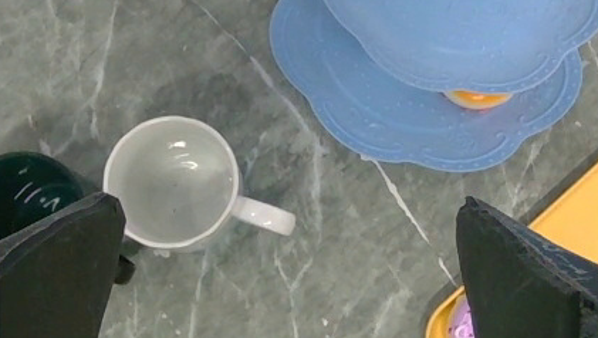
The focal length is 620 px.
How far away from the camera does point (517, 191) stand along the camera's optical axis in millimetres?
493

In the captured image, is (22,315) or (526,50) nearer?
(22,315)

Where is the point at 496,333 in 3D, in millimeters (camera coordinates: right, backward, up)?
(38, -118, -31)

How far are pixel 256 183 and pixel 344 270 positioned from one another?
9.7 cm

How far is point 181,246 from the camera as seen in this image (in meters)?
0.396

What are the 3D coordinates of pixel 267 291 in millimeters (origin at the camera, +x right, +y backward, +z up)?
(-24, -478, -94)

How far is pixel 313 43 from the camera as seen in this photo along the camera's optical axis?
0.507 m

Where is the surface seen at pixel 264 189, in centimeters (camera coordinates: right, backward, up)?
(-2.7, -49.2, -1.6)

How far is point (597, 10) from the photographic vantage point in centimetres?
39.1

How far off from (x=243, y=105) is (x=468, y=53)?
19.1 centimetres

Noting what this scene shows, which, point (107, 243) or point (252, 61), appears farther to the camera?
point (252, 61)

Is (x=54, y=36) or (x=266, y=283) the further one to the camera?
(x=54, y=36)

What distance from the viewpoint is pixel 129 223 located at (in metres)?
0.400

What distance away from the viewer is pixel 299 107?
19.89 inches

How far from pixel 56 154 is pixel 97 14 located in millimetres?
124

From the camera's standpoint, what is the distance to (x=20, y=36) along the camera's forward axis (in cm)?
51.6

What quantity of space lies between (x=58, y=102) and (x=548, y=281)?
0.480 m

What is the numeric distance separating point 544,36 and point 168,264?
0.320 metres

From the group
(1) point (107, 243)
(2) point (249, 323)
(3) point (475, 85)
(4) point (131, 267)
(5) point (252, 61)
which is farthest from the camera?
(5) point (252, 61)

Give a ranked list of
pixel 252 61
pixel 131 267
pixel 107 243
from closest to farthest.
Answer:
pixel 107 243 → pixel 131 267 → pixel 252 61

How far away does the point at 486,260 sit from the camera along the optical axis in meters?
0.125

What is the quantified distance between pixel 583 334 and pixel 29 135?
0.493 metres

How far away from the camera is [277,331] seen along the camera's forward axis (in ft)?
1.551
